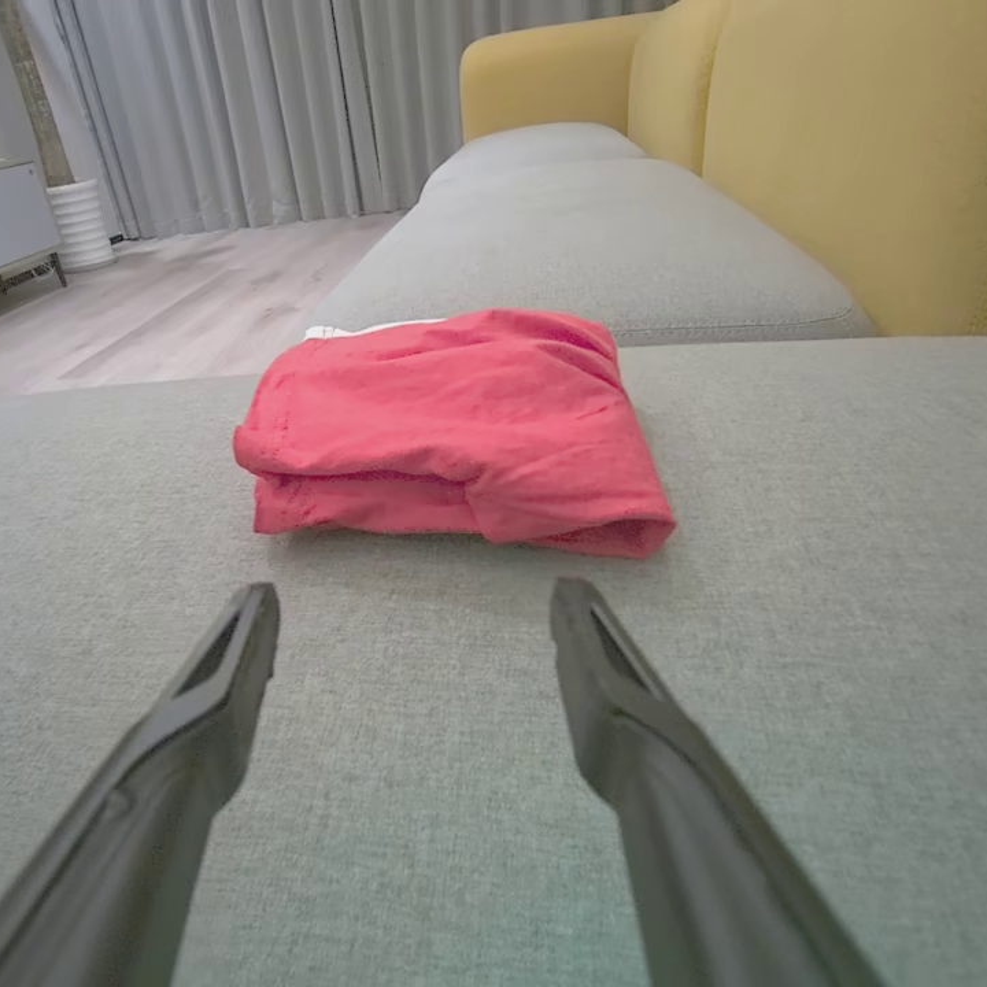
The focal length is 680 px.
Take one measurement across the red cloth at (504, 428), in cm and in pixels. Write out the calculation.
Actual size ~ 15.6 cm
Opposite edges: (250, 412), (642, 438)
Size in pixels = sqrt((642 - 250)**2 + (438 - 412)**2) = 393 px
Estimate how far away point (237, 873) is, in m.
0.172
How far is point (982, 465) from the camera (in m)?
0.266
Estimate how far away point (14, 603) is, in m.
0.265
